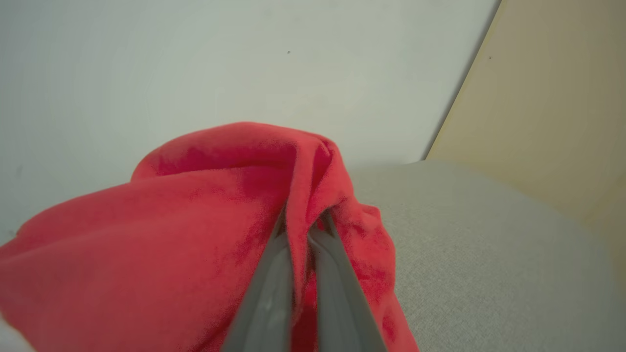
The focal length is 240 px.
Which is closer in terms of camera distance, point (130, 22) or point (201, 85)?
point (130, 22)

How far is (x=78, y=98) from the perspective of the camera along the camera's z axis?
0.917ft

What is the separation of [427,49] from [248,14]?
43.9cm

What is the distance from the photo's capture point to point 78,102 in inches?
11.08

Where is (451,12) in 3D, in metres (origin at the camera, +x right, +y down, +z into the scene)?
(0.316, -0.417, 0.531)

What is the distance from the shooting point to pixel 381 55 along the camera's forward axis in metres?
0.509

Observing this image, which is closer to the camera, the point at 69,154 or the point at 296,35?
the point at 69,154

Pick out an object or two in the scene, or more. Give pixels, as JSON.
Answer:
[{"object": "red clothing", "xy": [195, 219]}, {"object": "seat", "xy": [488, 244]}]

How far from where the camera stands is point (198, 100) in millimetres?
368

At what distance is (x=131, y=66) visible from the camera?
29.5cm

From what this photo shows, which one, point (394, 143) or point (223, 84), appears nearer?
point (223, 84)

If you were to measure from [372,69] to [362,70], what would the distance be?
3.0 cm

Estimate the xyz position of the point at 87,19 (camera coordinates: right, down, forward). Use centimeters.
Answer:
(-25.1, -19.3, 24.7)

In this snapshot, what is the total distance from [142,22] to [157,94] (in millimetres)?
86

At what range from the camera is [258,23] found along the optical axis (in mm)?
355

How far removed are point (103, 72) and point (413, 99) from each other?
0.646 metres

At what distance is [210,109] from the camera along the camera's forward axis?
386mm

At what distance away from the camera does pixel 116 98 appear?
304 millimetres
